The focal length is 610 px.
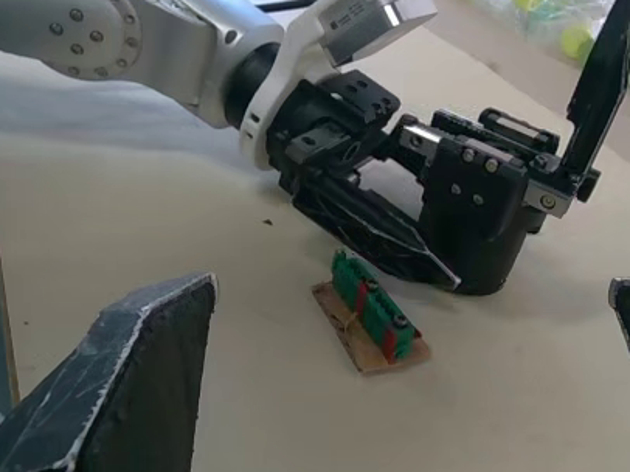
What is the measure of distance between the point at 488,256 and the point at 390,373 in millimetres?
69

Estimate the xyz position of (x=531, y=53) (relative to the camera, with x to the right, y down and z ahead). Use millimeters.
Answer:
(224, -188, 607)

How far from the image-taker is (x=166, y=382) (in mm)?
80

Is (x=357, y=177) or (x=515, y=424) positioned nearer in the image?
(x=515, y=424)

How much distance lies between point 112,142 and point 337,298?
0.487 feet

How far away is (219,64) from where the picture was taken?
0.926 ft

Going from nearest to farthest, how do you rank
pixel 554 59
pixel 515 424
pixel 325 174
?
pixel 515 424
pixel 325 174
pixel 554 59

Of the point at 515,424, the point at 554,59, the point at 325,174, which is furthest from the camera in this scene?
the point at 554,59

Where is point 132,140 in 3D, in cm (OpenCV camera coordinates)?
(-9.1, -4.8, 32.0)

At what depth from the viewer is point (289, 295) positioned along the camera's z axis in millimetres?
243

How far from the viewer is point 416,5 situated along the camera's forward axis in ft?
0.78

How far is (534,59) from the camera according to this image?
589 mm

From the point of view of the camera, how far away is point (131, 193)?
0.28m

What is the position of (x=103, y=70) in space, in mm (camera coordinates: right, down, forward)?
(-95, -75, 288)

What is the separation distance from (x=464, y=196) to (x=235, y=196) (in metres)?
0.11

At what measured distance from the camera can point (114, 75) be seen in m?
0.29

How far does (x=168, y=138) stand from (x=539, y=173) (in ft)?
0.63

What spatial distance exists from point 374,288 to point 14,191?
0.518 ft

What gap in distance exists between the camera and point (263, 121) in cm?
26.6

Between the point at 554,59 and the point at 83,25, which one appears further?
the point at 554,59

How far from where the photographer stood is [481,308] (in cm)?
25.5

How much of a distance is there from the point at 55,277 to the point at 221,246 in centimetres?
6.3

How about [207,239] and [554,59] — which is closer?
[207,239]
